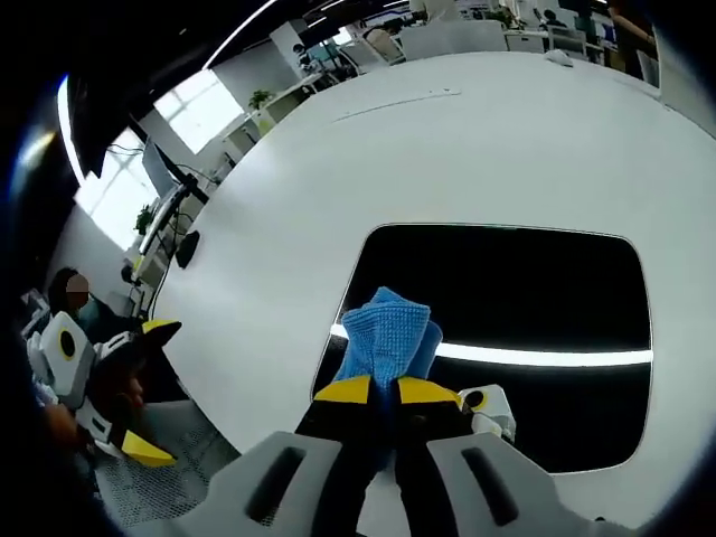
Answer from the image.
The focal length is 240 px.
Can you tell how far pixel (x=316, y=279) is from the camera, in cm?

Approx. 21.0 cm.

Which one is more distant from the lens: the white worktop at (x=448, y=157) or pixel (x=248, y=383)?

The white worktop at (x=448, y=157).

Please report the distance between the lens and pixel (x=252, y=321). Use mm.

Approx. 217 mm.

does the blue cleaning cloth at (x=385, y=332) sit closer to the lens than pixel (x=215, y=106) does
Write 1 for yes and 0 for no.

1

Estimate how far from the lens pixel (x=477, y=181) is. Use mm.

Approx. 194 mm.

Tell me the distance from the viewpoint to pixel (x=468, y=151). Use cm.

Approx. 22.3 cm.

